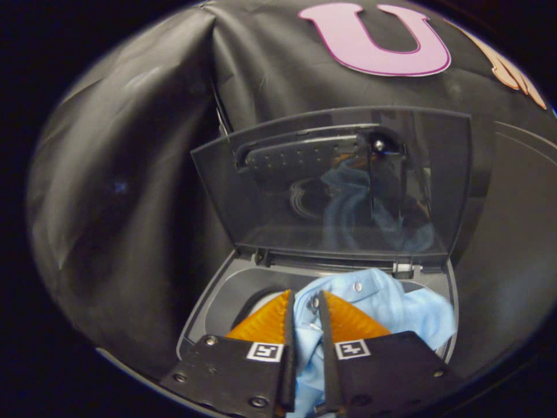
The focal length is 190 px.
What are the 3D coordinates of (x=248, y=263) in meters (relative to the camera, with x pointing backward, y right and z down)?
(-0.327, -0.056, 0.111)

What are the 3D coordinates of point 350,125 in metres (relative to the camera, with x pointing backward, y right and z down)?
(-0.152, 0.063, -0.090)

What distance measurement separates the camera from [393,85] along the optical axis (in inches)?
9.26

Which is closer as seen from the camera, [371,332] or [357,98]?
[371,332]

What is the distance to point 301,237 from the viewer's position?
0.871 feet

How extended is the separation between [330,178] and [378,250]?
129 millimetres

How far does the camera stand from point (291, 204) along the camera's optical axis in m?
0.24

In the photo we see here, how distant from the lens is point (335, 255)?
0.26 meters

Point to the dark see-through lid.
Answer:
(334, 185)

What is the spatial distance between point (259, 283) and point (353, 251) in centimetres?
17.1

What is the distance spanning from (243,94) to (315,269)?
1.431 feet

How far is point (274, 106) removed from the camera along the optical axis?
368 mm

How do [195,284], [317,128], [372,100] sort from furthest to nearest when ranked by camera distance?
[195,284], [372,100], [317,128]

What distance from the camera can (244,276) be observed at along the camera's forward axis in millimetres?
303

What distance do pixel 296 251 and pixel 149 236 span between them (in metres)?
0.26

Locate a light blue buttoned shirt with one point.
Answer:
(393,301)

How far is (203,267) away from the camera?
1.194 ft

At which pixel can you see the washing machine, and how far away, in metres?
[206, 301], 0.274 metres

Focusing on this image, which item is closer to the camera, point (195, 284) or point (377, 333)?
point (377, 333)

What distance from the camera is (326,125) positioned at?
0.16 metres
